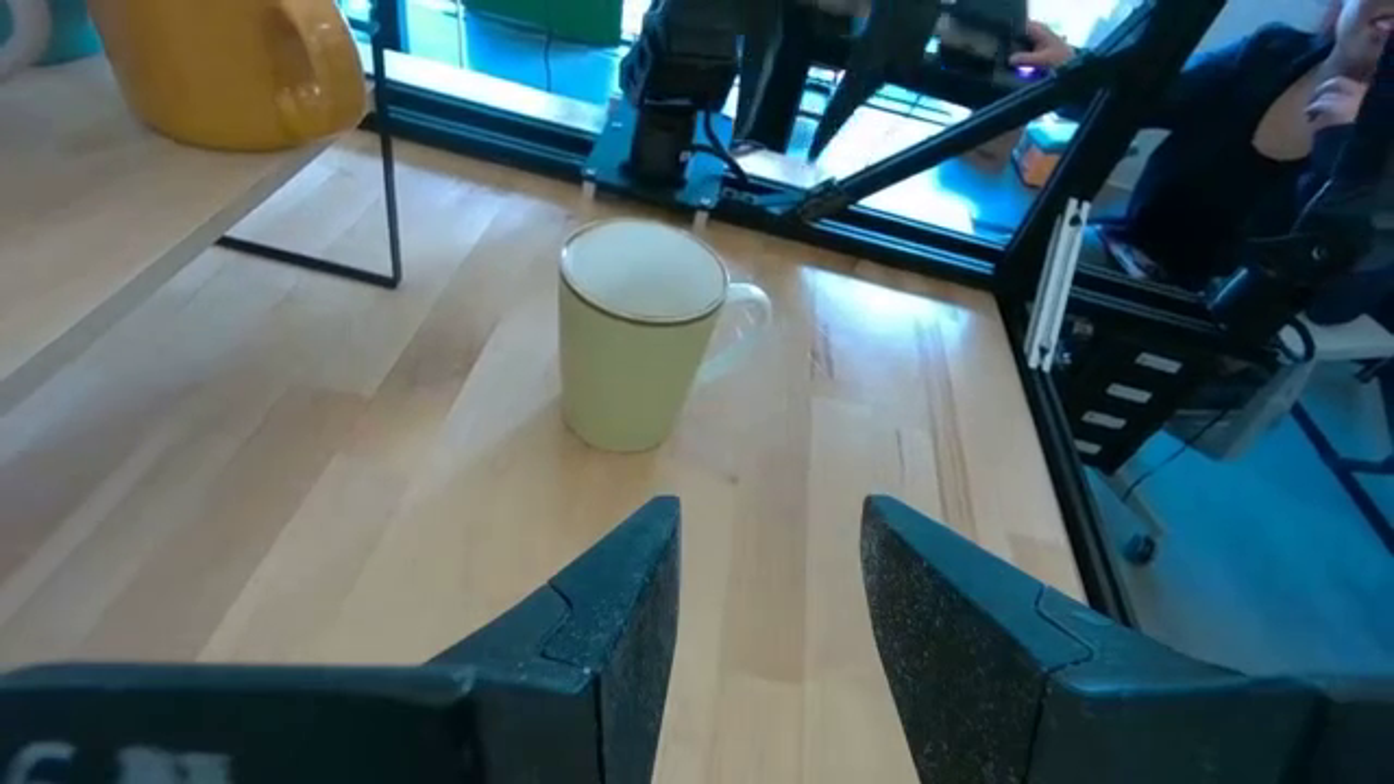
[request] With y measured upward from the image's bottom edge, is the y of the cream mug located at column 650, row 292 greater than the y of the orange mug located at column 240, row 72?
A. yes B. no
[reply] B.
[request] Looking through the camera, which side of the cream mug located at column 650, row 292 does the orange mug located at column 240, row 72 not sit on, left or right?
A. right B. left
[reply] A.
